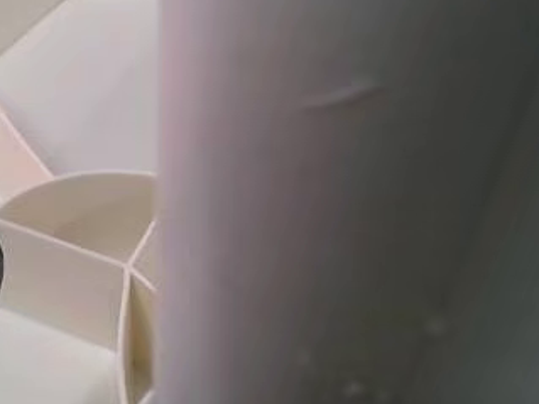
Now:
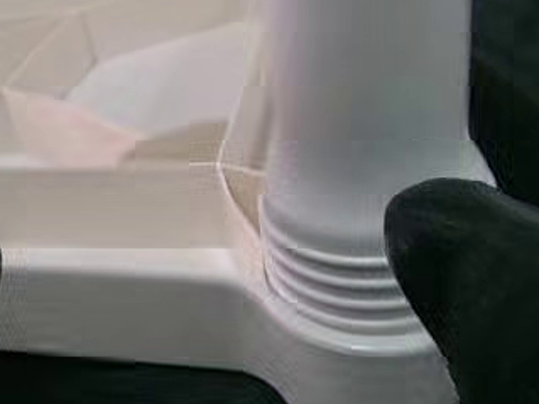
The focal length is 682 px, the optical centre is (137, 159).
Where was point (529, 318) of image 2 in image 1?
on the gripper
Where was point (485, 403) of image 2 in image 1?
on the gripper
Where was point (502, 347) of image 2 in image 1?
on the gripper
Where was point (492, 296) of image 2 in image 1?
on the gripper
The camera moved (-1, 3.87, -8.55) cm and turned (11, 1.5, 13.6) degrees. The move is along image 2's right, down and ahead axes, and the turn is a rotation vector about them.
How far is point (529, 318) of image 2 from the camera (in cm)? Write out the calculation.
Same point in image 1: it moves with the camera, so can't triangulate
Depth by eye ~ 6.9 cm
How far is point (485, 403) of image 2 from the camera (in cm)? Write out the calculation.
Same point in image 1: it moves with the camera, so can't triangulate
Depth by eye ~ 7.6 cm
